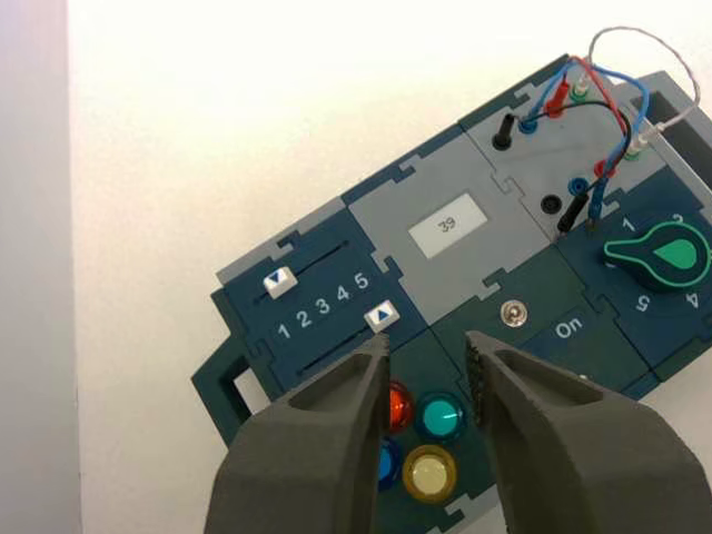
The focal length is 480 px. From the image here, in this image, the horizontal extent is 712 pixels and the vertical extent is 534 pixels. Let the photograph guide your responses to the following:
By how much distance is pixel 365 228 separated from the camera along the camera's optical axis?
1.080ft

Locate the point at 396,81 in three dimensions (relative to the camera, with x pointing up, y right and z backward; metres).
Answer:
(0.171, 0.038, -0.442)

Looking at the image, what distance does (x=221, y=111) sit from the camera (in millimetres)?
461

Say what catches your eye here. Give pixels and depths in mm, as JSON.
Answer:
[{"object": "teal-green teardrop knob", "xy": [661, 257], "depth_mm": 278}]

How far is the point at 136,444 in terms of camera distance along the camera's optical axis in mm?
405

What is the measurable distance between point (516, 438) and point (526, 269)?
0.221 metres

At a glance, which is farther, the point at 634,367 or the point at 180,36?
the point at 180,36

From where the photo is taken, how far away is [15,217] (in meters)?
0.413

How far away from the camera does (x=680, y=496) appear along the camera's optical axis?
0.213 ft

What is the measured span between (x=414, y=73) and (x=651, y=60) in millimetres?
216

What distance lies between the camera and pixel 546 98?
33.2 cm

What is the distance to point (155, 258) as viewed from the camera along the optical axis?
0.440 meters

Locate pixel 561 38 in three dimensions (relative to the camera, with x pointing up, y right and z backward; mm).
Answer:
(210, 188, -426)

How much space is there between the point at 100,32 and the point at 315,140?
25.2 centimetres

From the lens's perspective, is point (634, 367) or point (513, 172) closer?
point (634, 367)

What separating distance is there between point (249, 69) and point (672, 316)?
1.349ft

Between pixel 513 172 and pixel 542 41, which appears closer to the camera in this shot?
pixel 513 172

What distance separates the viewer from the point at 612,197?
311 mm
